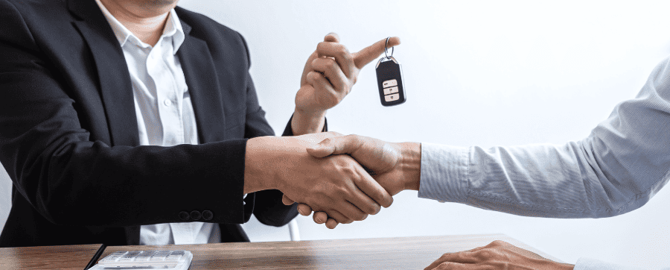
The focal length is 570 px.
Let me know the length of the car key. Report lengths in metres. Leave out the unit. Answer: 0.094
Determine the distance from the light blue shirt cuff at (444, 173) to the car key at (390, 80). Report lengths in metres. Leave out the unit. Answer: 0.150
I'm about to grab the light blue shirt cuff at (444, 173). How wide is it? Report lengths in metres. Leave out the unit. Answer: 0.075
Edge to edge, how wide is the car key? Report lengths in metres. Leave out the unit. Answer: 0.036
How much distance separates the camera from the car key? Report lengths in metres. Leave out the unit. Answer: 0.795
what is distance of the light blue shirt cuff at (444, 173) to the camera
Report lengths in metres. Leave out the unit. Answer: 0.757
